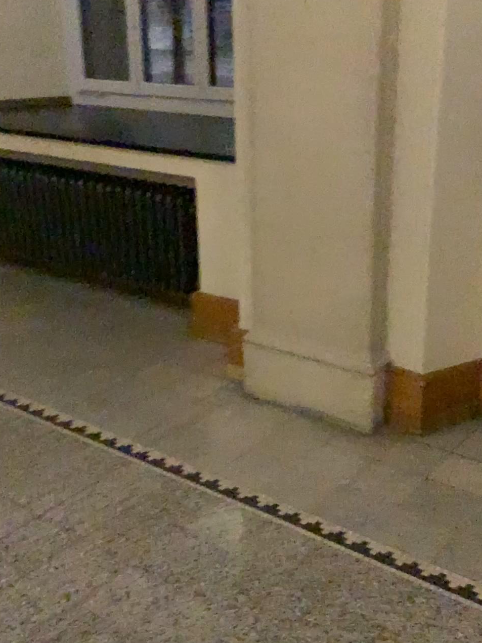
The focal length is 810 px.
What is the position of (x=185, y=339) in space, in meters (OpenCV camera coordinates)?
(-0.27, 0.09, 3.89)

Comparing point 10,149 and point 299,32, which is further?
point 10,149

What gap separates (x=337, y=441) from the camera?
2971 millimetres

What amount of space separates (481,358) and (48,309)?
7.56ft

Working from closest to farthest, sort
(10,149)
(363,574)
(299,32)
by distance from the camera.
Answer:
1. (363,574)
2. (299,32)
3. (10,149)

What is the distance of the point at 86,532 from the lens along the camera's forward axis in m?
2.49

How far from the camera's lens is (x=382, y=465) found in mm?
2812

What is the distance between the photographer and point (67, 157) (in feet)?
14.0

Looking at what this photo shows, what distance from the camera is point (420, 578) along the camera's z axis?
7.36 ft

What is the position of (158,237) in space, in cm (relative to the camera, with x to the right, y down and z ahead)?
(-41, -43, 409)

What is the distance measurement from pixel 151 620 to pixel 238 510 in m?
0.54

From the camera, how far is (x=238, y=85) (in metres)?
3.07

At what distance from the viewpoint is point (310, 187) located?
2.88 m

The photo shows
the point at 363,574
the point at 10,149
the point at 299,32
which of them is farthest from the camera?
the point at 10,149

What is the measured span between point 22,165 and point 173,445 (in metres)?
2.27

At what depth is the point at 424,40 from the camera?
2582mm

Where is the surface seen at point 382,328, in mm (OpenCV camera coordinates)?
(519, 25, 2952)

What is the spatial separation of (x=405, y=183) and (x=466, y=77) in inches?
15.7

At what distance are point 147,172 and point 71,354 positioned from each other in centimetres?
95

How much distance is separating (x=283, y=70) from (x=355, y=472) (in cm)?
142

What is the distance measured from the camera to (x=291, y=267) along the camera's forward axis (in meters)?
3.04
